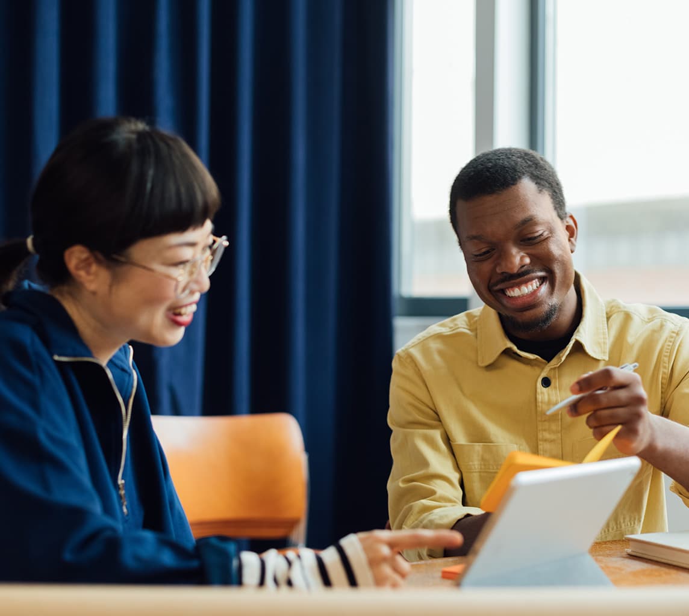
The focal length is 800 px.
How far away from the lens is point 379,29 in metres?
2.74

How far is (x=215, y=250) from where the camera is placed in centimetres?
114

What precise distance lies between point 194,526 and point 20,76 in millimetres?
1207

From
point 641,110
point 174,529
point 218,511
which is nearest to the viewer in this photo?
point 174,529

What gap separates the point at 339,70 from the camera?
8.89 ft

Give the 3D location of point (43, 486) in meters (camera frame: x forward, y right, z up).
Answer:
(0.78, -0.30, -0.18)

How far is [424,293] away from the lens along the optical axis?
115 inches

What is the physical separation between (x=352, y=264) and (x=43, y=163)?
112 cm

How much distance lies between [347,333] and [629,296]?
0.93 metres

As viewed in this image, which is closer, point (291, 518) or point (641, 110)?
point (291, 518)

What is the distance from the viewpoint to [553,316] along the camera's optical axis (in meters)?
1.59

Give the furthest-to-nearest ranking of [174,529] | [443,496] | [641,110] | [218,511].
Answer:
[641,110] > [218,511] > [443,496] > [174,529]

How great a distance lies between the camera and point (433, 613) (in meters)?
0.47

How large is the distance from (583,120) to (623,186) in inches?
10.5

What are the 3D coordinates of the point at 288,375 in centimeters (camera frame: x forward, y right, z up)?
(255, -18, -22)

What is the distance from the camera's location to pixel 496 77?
258 cm

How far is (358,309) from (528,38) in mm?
1088

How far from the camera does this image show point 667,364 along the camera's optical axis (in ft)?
5.02

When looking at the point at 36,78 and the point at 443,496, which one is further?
the point at 36,78

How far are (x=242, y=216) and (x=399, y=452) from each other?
111 centimetres

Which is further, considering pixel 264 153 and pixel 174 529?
pixel 264 153

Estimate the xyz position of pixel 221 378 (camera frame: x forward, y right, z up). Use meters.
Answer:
(2.45, -0.38, -0.22)

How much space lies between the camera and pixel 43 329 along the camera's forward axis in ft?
3.09
